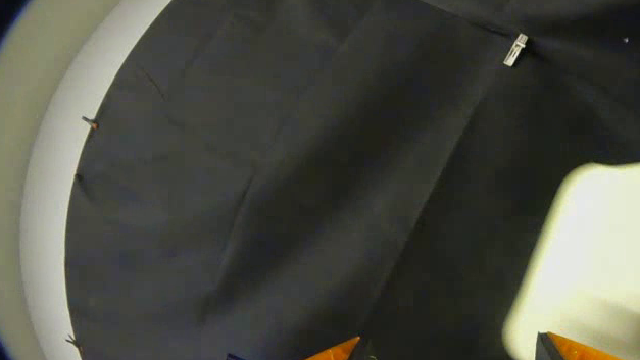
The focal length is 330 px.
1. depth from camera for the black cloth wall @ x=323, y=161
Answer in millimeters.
Roughly 746 millimeters from the viewpoint.
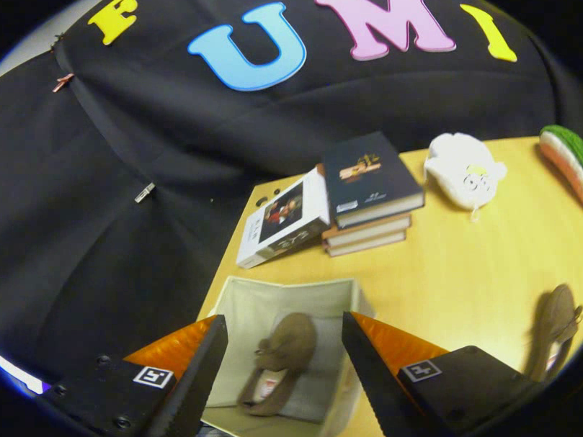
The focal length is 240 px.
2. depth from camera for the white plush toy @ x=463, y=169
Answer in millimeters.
Roughly 365 millimeters from the viewpoint.
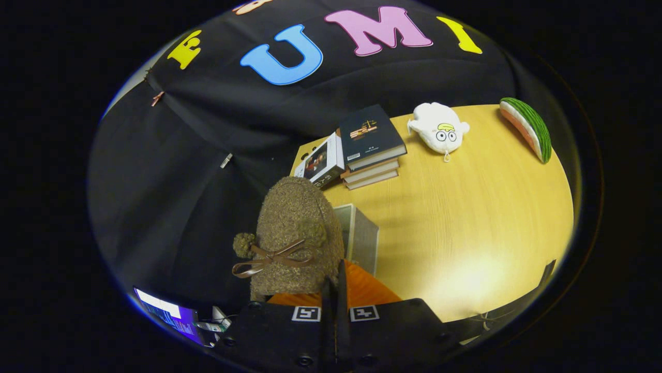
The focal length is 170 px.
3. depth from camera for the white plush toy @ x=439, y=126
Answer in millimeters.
Roughly 374 millimeters from the viewpoint.
